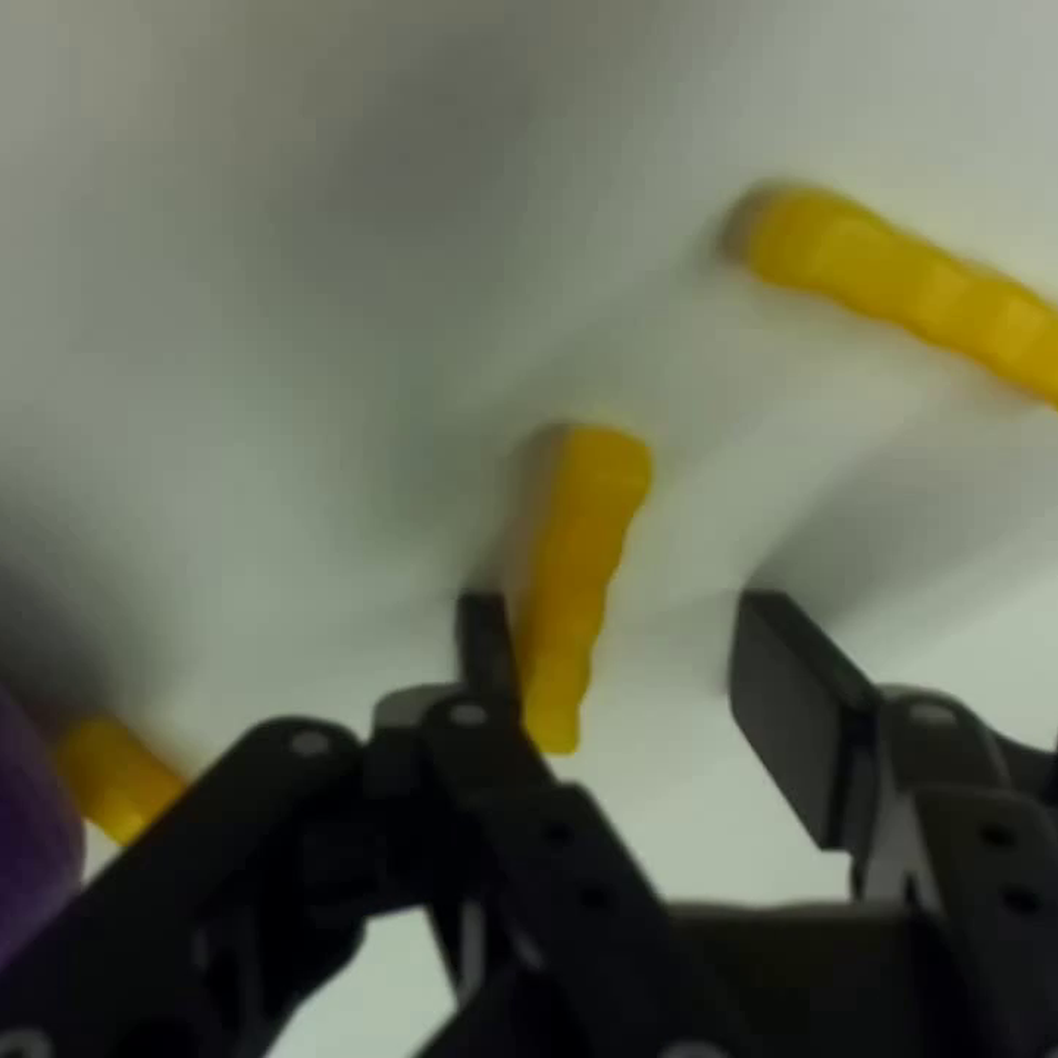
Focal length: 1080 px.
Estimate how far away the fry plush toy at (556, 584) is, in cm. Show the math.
Real size ≈ 1.3 cm
Endpoints: (527, 576), (606, 598)
Size in pixels = √((606 - 527)² + (598 - 576)²) = 82 px
Distance = focal length · real size / size in pixels = 1080 · 1.3 / 82 = 17.1 cm
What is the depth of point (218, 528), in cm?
16.8
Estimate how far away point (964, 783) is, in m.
0.112
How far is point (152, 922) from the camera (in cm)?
9.2
